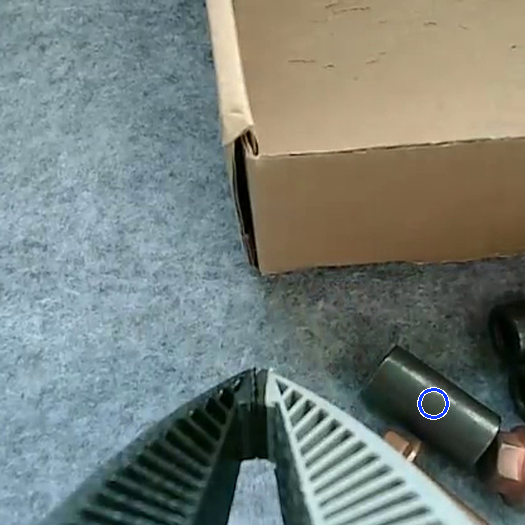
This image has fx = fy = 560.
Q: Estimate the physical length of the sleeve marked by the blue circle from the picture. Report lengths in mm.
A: ~33 mm
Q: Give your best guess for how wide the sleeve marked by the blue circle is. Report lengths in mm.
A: ~17 mm
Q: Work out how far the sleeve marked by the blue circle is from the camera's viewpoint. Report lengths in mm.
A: ~147 mm
